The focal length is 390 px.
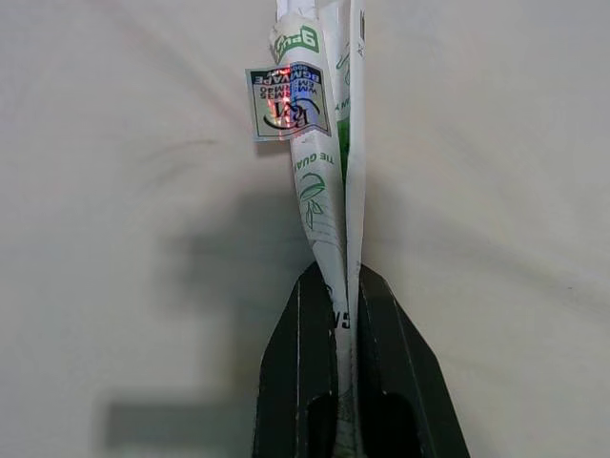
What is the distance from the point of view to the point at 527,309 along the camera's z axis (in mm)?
103

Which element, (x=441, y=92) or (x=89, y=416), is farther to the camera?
(x=441, y=92)

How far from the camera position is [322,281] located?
8.5 centimetres

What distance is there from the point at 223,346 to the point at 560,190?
10.5cm

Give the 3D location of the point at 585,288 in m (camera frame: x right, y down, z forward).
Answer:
(0.076, 0.018, 0.104)

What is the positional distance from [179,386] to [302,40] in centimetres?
10.0

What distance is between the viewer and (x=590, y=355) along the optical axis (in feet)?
0.325

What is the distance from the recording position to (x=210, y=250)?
109 mm

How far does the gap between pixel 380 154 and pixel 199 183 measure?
55 millimetres

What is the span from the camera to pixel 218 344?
0.330ft

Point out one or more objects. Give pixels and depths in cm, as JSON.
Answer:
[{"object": "creased white-and-green wrapper", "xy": [320, 143], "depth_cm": 9.8}]

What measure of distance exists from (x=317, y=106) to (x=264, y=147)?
24 mm

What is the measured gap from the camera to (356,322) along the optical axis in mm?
80

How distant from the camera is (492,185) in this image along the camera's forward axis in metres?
0.112

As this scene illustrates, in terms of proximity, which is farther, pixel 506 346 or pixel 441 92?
pixel 441 92

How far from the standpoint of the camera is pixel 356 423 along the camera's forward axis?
0.248 ft

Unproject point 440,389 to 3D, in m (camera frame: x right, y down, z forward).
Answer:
(0.023, 0.028, 0.065)
